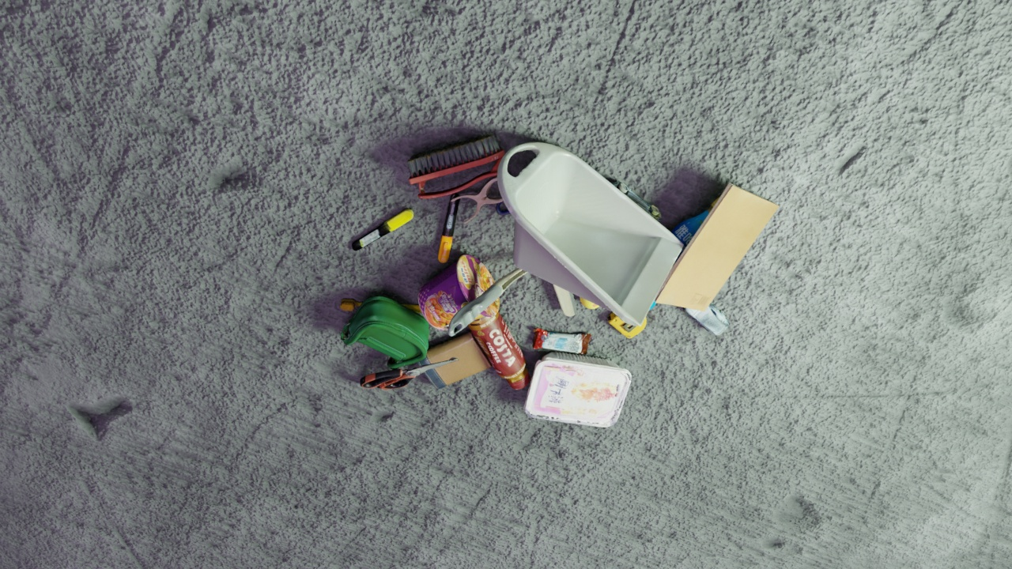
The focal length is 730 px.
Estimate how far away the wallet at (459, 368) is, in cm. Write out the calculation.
Edges: (425, 375), (482, 352)
Actual span across the line of sight ≈ 11.0 cm
Apparent span = sqrt((482 - 425)^2 + (375 - 352)^2) = 61 px
Depth = focal length * actual span / apparent span = 730 * 11.0 / 61 = 131.6 cm
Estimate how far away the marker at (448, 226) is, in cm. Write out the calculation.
Edges: (453, 197), (442, 263)
Actual span across the line of sight ≈ 10.7 cm
Apparent span = sqrt((453 - 442)^2 + (263 - 197)^2) = 67 px
Depth = focal length * actual span / apparent span = 730 * 10.7 / 67 = 116.6 cm
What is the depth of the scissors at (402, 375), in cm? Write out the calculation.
Edges: (359, 380), (455, 361)
Actual span across the line of sight ≈ 17.1 cm
Apparent span = sqrt((455 - 359)^2 + (380 - 361)^2) = 98 px
Depth = focal length * actual span / apparent span = 730 * 17.1 / 98 = 127.4 cm
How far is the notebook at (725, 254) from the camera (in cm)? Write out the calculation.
Edges: (754, 194), (674, 306)
Actual span across the line of sight ≈ 21.6 cm
Apparent span = sqrt((754 - 674)^2 + (306 - 194)^2) = 138 px
Depth = focal length * actual span / apparent span = 730 * 21.6 / 138 = 114.3 cm
